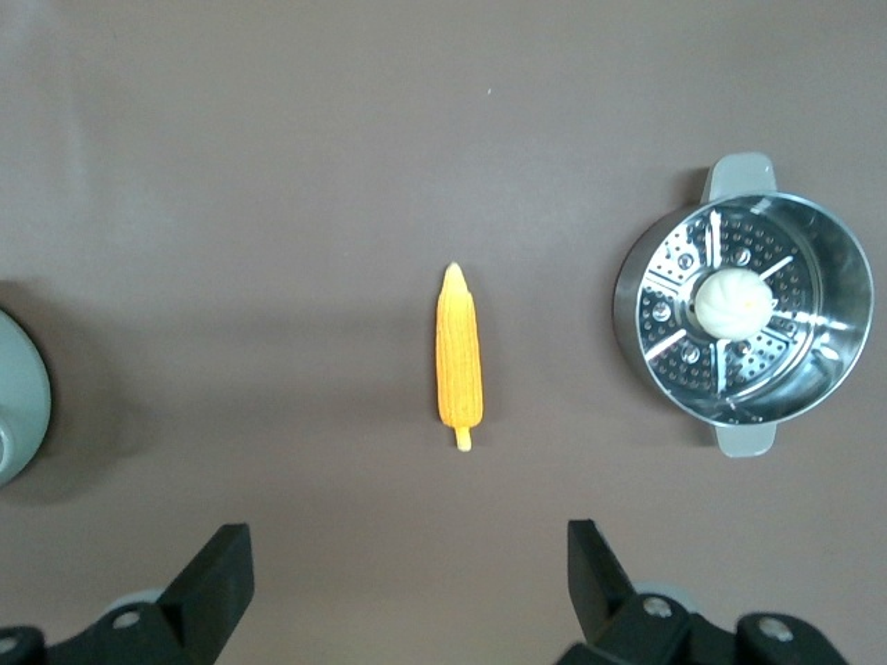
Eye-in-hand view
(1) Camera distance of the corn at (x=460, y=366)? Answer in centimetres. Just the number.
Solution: 57.9
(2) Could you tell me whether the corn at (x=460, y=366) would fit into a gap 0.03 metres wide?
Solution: no
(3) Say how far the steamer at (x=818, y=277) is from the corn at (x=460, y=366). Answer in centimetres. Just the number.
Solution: 40.1
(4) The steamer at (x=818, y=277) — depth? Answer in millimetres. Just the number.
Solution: 578
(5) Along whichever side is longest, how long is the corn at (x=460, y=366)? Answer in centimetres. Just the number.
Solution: 21.3
